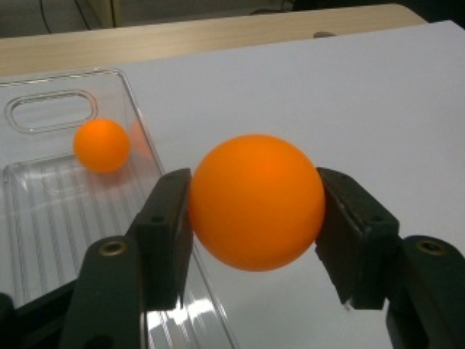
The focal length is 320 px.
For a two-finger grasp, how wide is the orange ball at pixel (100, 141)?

3.9 cm

